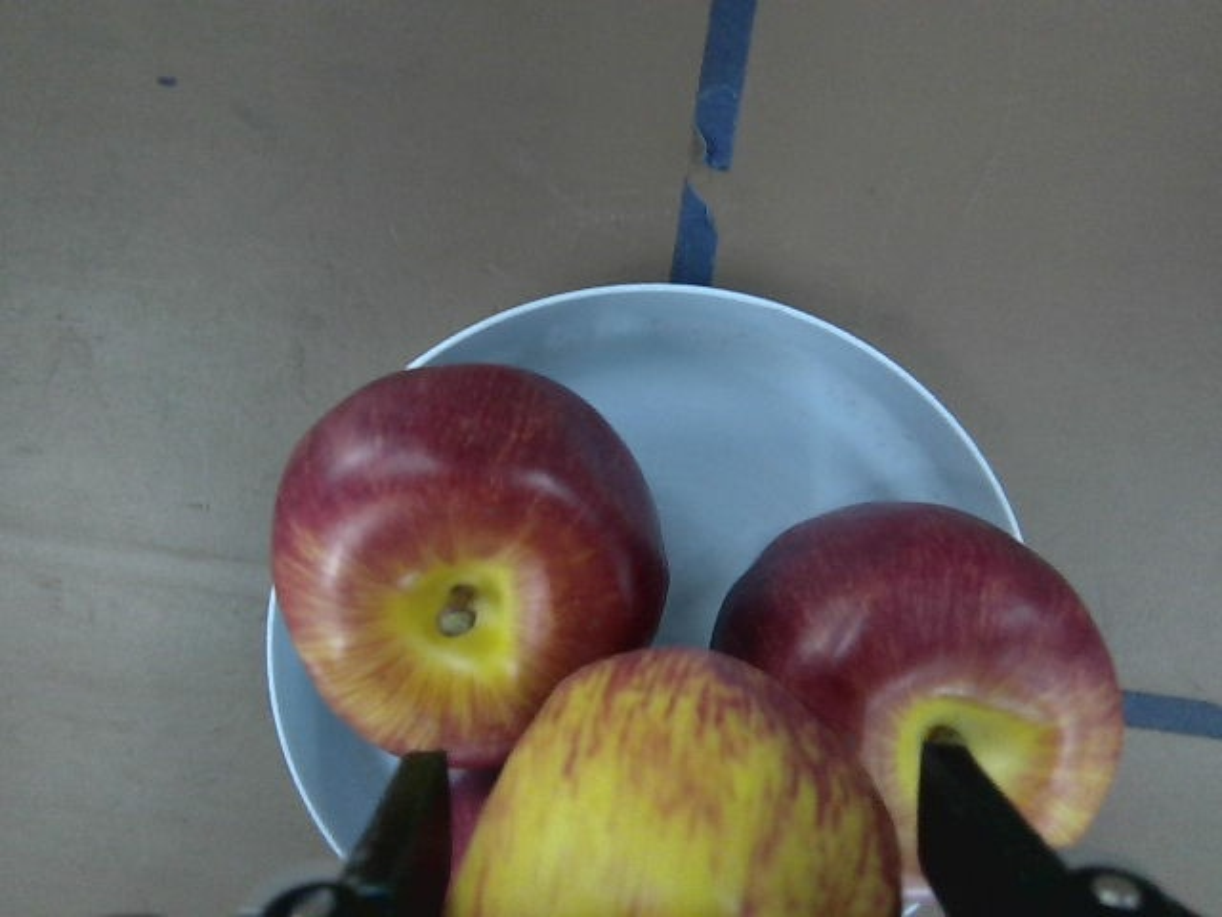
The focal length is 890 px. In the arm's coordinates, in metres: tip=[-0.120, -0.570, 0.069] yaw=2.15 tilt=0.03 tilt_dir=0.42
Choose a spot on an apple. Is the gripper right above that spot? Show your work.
Apple: pixel (468, 533)
Spot straight below the gripper: (665, 655)
Offset right in the picture ≈ -0.035 m
Offset up in the picture ≈ 0.047 m
Picture right, in the arm's axes = (cos(yaw), sin(yaw)) = (cos(2.15), sin(2.15)) = (-0.547, 0.837)
Picture up, in the arm's axes = (-sin(yaw), cos(yaw)) = (-0.837, -0.547)
Move = offset right · picture right + offset up · picture up = -0.035 · (-0.547, 0.837) + 0.047 · (-0.837, -0.547) = (-0.020, -0.055) m
New position = tip + move = (-0.120, -0.570) + (-0.020, -0.055) = (-0.140, -0.625) m
Length of the move = √((-0.020)² + (-0.055)²) = 0.059 m
Lined up (within 0.02 m)? 0.059 ≥ 0.02, so no
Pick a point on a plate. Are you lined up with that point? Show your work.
Plate: pixel (760, 419)
Spot straight below the gripper: (665, 655)
Offset right in the picture ≈ 0.024 m
Offset up in the picture ≈ 0.060 m
Picture right, in the arm's axes = (cos(yaw), sin(yaw)) = (cos(2.15), sin(2.15)) = (-0.547, 0.837)
Picture up, in the arm's axes = (-sin(yaw), cos(yaw)) = (-0.837, -0.547)
Move = offset right · picture right + offset up · picture up = 0.024 · (-0.547, 0.837) + 0.060 · (-0.837, -0.547) = (-0.063, -0.013) m
New position = tip + move = (-0.120, -0.570) + (-0.063, -0.013) = (-0.183, -0.583) m
Length of the move = √((-0.063)² + (-0.013)²) = 0.064 m
Lined up (within 0.02 m)? 0.064 ≥ 0.02, so no
